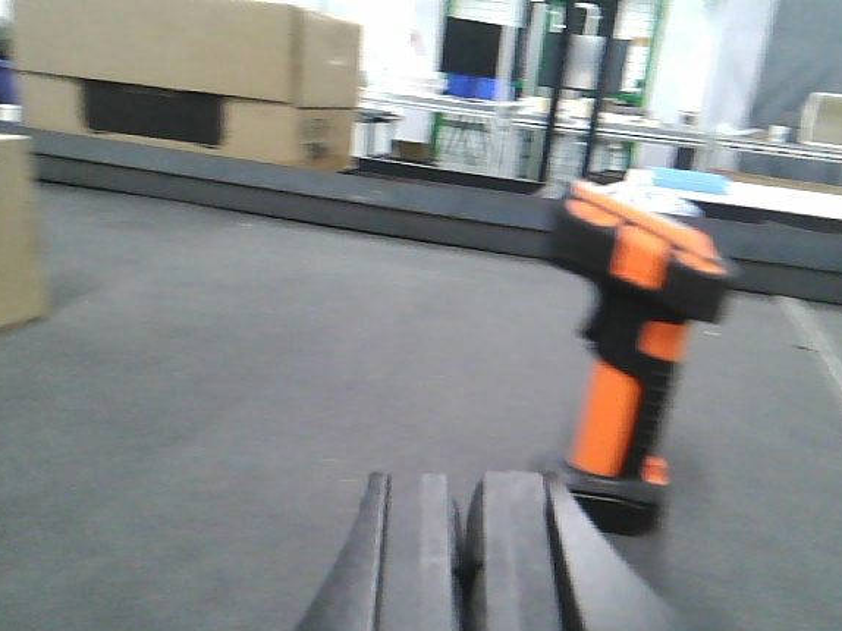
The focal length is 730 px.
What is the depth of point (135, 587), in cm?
34.2
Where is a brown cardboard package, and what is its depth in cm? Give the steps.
Position in the image: (18, 279)
Edges: (21, 137), (21, 322)
Size in pixels = 322 − 137 = 185 px
Physical size ≈ 15.3 cm
Distance from the camera = focal length × physical size / size in pixels = 730 × 15.3 / 185 = 60.4 cm
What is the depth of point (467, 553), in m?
0.095
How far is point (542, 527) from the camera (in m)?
0.100
